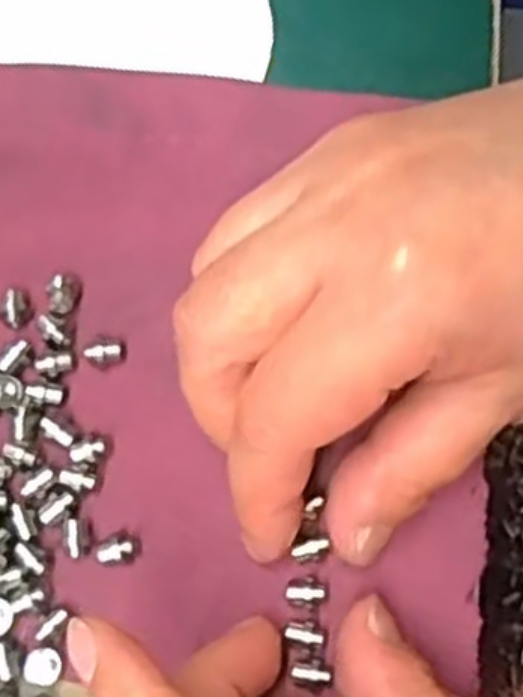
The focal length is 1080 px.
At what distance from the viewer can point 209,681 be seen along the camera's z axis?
22.2cm

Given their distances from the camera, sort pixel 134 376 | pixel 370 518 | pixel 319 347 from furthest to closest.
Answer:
pixel 134 376
pixel 370 518
pixel 319 347

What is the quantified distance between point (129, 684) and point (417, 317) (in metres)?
0.09

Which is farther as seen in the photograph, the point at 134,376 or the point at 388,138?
the point at 134,376

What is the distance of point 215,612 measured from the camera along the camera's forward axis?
24.7 cm

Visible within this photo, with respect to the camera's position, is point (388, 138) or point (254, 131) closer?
point (388, 138)

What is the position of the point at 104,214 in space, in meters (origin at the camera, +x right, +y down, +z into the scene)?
(-0.038, -0.033, 0.264)

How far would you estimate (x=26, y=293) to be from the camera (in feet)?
0.85

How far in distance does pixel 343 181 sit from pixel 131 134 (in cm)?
7.7

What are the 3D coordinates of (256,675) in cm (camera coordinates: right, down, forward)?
(-0.1, 6.8, 22.8)

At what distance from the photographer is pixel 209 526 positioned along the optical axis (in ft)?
0.83

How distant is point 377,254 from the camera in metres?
0.20

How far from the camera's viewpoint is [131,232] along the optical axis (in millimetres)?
264

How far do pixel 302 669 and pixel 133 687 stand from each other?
56 millimetres

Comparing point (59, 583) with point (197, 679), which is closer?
point (197, 679)

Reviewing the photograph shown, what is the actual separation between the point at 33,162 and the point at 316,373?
10.3 cm

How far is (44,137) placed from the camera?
26.6 centimetres

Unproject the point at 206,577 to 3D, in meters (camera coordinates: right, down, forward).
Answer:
(-0.013, 0.052, 0.249)

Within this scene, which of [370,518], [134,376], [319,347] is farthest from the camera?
[134,376]

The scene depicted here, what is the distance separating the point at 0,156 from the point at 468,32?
0.12 m

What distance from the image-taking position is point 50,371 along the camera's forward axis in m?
0.26

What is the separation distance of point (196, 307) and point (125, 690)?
0.07 metres

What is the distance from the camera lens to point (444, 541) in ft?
0.82
